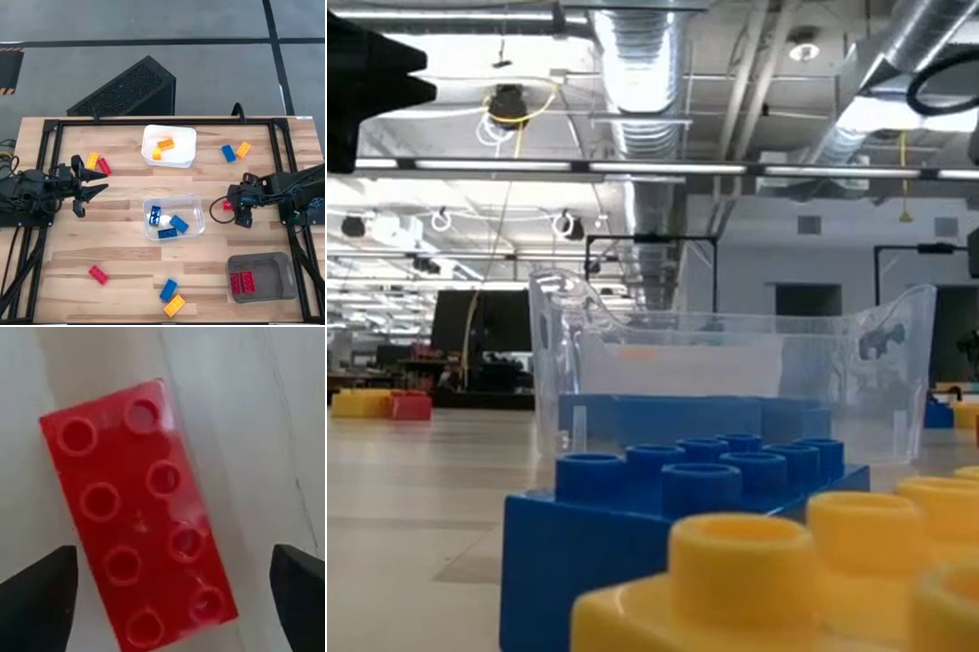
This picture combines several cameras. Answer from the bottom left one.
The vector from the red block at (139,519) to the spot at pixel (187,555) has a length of 0.5 in.
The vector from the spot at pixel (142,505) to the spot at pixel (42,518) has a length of 1.6 in.
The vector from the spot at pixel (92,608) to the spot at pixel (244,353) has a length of 3.5 in.
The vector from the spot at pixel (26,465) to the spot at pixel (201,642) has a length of 2.9 in.
